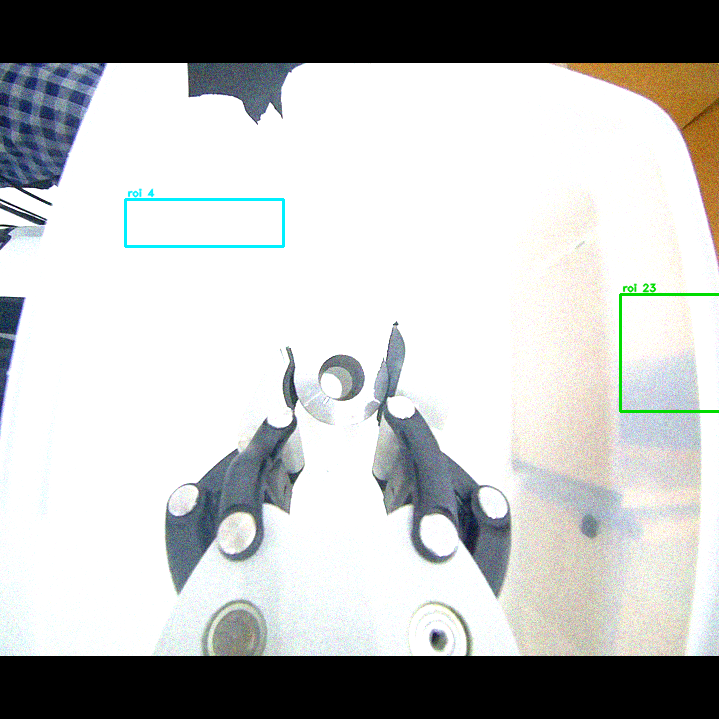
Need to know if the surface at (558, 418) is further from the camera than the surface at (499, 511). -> yes
